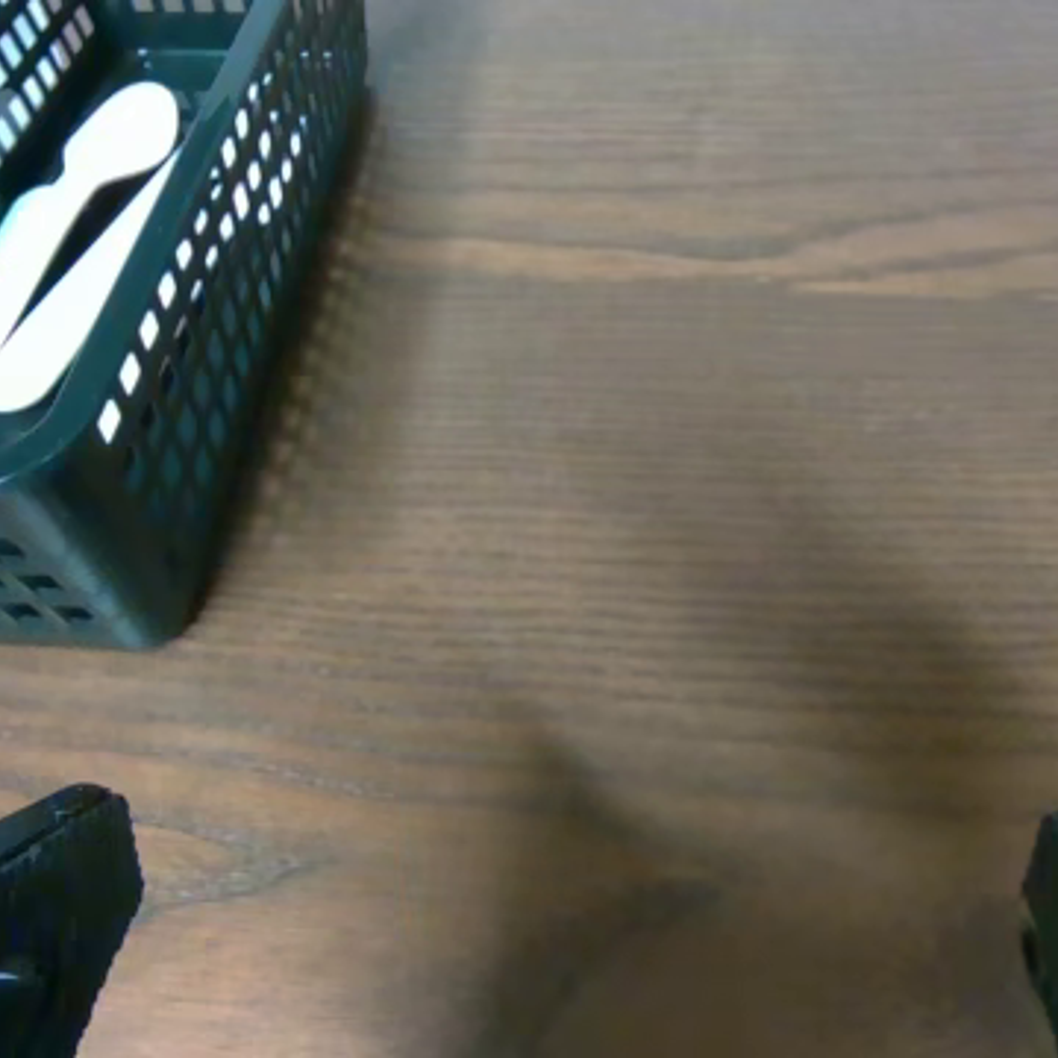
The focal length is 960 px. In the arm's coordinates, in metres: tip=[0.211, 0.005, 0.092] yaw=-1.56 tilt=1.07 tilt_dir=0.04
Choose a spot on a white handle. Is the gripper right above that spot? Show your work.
White handle: pixel (30, 365)
Where the gripper would land: (596, 1042)
Offset right in the image ≈ -0.164 m
Offset up in the image ≈ 0.172 m
Image right, in the arm's axes = (cos(yaw), sin(yaw)) = (cos(-1.56), sin(-1.56)) = (0.011, -1.000)
Image up, in the arm's axes = (-sin(yaw), cos(yaw)) = (1.000, 0.011)
Move = offset right * image right + offset up * image up = -0.164 * (0.011, -1.000) + 0.172 * (1.000, 0.011) = (0.170, 0.166) m
Target = tip + move = (0.211, 0.005) + (0.170, 0.166) = (0.381, 0.171) m
Length of the move = sqrt(0.170^2 + 0.166^2) = 0.238 m
Lined up (within 0.02 m)? 0.238 >= 0.02, so no
